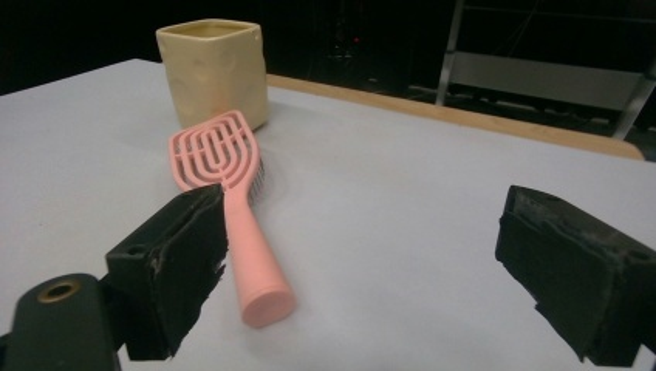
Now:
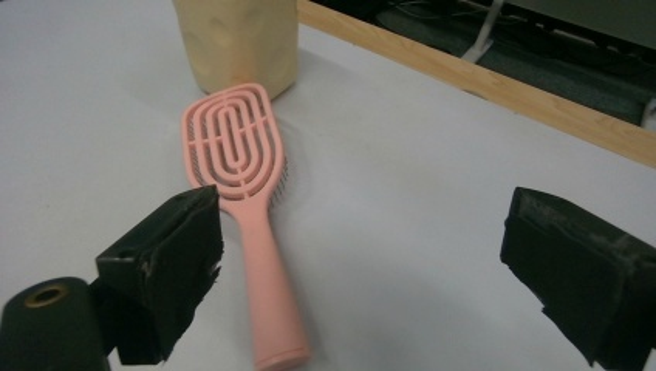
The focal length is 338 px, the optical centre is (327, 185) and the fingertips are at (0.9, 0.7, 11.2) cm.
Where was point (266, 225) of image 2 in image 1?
[247, 206]
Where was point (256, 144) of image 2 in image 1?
[234, 149]
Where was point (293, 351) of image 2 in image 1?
[276, 287]
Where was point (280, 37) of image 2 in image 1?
[251, 77]
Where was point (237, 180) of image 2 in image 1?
[219, 177]
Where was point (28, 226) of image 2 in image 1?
[21, 244]
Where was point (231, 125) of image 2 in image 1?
[212, 140]
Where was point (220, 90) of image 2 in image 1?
[202, 122]
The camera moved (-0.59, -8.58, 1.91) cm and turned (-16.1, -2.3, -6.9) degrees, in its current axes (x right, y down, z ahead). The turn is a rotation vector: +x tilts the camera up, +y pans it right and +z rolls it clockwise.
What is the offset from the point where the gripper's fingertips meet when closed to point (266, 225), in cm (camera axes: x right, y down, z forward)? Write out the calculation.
In image 1: (247, 206)
Lens distortion: small
Corrected for the turn = (247, 206) rotated by (16.1, 2.3, 6.9) degrees = (263, 101)
Parallax in y = 101 − 225 = -124 px
Pixels from centre = 101 − 185 = -84 px
Depth = (focal length × move down − pixels from centre × move ahead) ÷ parallax = (338 × (-8.58) − (-84) × 1.91) ÷ (-124) = (-2900.04 − (-160.44)) ÷ (-124) = -2739.6 ÷ (-124) = 22.1 cm
Right of the camera = (x − centre x) × depth ÷ focal length = (266 − 327) × 22.1 ÷ 338 = -4.0 cm
Down from the camera = (y − centre y) × depth ÷ focal length = (225 − 185) × 22.1 ÷ 338 = 2.6 cm
From the fingertips = (right, down, depth) − fingertips = (-4.0, 2.6, 22.1) − (0.9, 0.7, 11.2) = (-4.9, 1.9, 10.9) cm
Between the fingers? no
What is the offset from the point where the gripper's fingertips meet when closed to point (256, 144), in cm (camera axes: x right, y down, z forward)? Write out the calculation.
In image 1: (234, 149)
Lens distortion: small
Corrected for the turn = (234, 149) rotated by (16.1, 2.3, 6.9) degrees = (253, 37)
Parallax in y = 37 − 144 = -107 px
Pixels from centre = 37 − 185 = -148 px
Depth = (focal length × move down − pixels from centre × move ahead) ÷ parallax = (338 × (-8.58) − (-148) × 1.91) ÷ (-107) = (-2900.04 − (-282.68)) ÷ (-107) = -2617.36 ÷ (-107) = 24.5 cm
Right of the camera = (x − centre x) × depth ÷ focal length = (256 − 327) × 24.5 ÷ 338 = -5.1 cm
Down from the camera = (y − centre y) × depth ÷ focal length = (144 − 185) × 24.5 ÷ 338 = -3.0 cm
From the fingertips = (right, down, depth) − fingertips = (-5.1, -3.0, 24.5) − (0.9, 0.7, 11.2) = (-6.0, -3.7, 13.3) cm
Between the fingers? no
